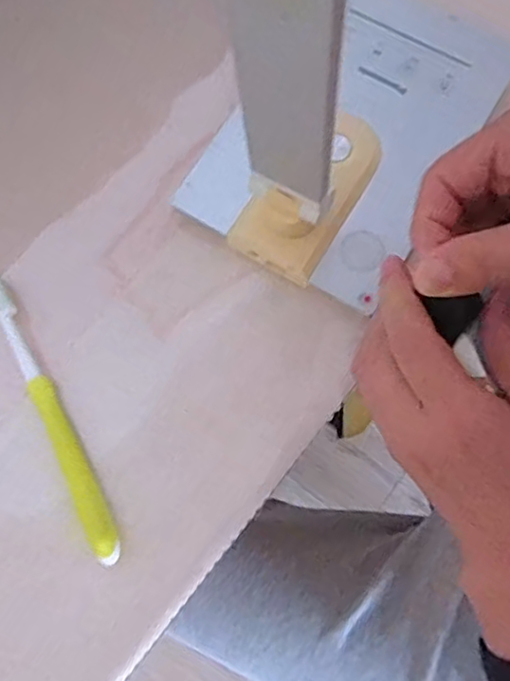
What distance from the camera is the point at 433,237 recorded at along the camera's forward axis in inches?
10.30

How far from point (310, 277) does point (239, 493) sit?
0.436 feet

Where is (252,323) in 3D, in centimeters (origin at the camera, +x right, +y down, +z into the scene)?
(-0.1, -1.0, 37.1)

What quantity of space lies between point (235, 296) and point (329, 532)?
27.5cm

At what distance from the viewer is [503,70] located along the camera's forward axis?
1.257ft

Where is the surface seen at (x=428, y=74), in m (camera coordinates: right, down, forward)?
(0.113, -0.172, 0.383)

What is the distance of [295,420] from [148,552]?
0.111 meters

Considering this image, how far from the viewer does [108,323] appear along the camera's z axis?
380 mm

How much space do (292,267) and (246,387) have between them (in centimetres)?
7.7

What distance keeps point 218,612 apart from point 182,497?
186 millimetres

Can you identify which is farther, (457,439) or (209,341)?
(209,341)

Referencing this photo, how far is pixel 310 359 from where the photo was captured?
36.3 centimetres

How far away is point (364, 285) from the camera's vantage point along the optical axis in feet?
1.145

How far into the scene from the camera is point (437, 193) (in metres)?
0.259

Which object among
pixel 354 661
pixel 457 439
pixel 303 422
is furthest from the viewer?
pixel 354 661

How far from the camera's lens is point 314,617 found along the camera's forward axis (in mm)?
481

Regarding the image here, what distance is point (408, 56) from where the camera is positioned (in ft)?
1.268

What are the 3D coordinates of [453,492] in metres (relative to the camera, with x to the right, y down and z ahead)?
(0.093, 0.071, 0.277)

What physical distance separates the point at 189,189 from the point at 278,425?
0.508 feet

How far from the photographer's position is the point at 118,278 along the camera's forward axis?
387mm

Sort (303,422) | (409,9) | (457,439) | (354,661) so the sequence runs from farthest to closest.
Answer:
(354,661)
(409,9)
(303,422)
(457,439)

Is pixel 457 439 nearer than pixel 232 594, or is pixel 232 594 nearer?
pixel 457 439

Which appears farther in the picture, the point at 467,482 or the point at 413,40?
the point at 413,40
